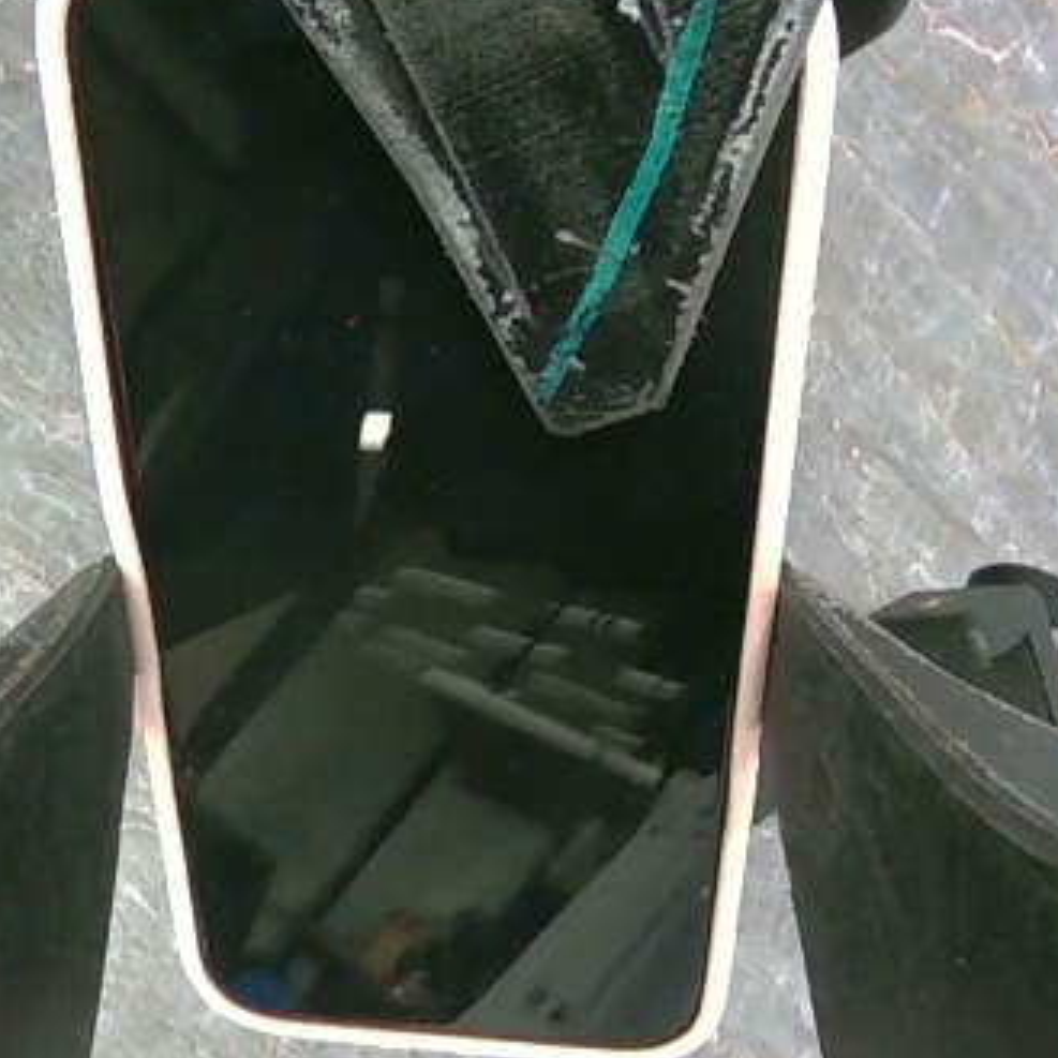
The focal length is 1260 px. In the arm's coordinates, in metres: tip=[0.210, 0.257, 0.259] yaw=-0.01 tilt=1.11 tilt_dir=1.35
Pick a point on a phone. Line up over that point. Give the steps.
Phone: pixel (451, 641)
Spot straight below the gripper: (460, 596)
Gap right in the image ≈ -0.003 m
Gap up in the image ≈ -0.005 m
Image right, in the arm's axes = (cos(yaw), sin(yaw)) = (cos(-0.01), sin(-0.01)) = (1.000, -0.010)
Image up, in the arm's axes = (-sin(yaw), cos(yaw)) = (0.010, 1.000)
Move = gap right · image right + gap up · image up = -0.003 · (1.000, -0.010) + (-0.005) · (0.010, 1.000) = (-0.003, -0.005) m
Target = tip + move = (0.210, 0.257) + (-0.003, -0.005) = (0.207, 0.252) m
Length of the move = √((-0.003)² + (-0.005)²) = 0.006 m
Lined up before the move (within 0.02 m)? 0.006 < 0.02, so yes
